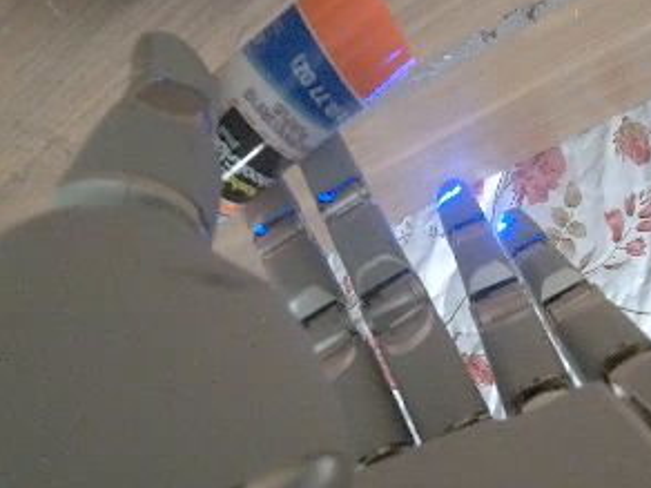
What's the depth of the spot at [623, 157] in this frame?
(A) 0.063 meters (B) 0.449 meters (C) 0.122 meters (D) 0.234 meters
-> (B)
Which of the spot at [386, 38] and the spot at [578, 50] is at the greater distance from the camera?
(A) the spot at [386, 38] (B) the spot at [578, 50]
-> (B)
What is the distance between the camera and the spot at [449, 36]?
(A) 1.834 meters (B) 0.269 meters (C) 0.967 meters (D) 0.510 meters
-> (B)
What distance separates the spot at [79, 88] from the camera?
(A) 0.247 meters (B) 0.513 meters
-> (A)
depth check: the spot at [121, 23] beyond the spot at [518, 47]?
(A) No (B) Yes
-> (A)
What is the Euclidean distance between the spot at [79, 88] and the spot at [449, 36]?
(A) 0.082 meters (B) 0.172 meters
-> (B)
